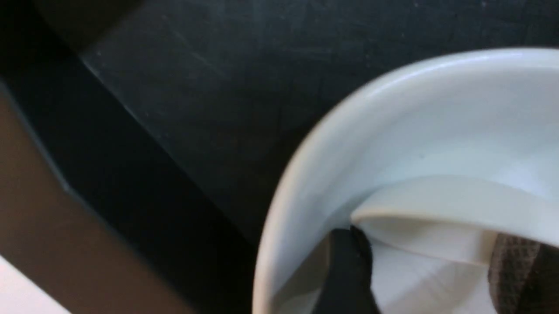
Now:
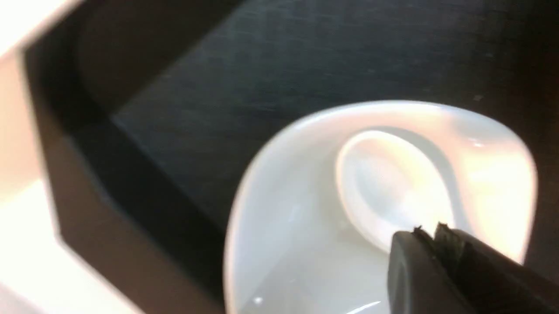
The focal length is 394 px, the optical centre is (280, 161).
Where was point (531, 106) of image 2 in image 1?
out of view
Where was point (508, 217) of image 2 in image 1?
out of view
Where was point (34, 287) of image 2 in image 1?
out of view
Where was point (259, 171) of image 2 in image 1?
[307, 152]
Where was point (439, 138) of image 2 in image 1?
out of view
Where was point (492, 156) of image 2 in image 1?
out of view
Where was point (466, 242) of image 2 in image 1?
on the gripper
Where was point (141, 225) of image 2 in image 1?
[117, 235]
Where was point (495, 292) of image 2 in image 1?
on the gripper
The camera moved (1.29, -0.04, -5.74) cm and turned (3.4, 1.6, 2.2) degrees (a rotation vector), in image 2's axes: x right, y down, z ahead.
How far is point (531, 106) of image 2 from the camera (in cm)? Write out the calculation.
Same point in image 1: out of view, so can't triangulate
Depth ≈ 17.8 cm
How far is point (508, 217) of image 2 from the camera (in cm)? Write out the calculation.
Same point in image 1: out of view, so can't triangulate
Depth ≈ 17.2 cm
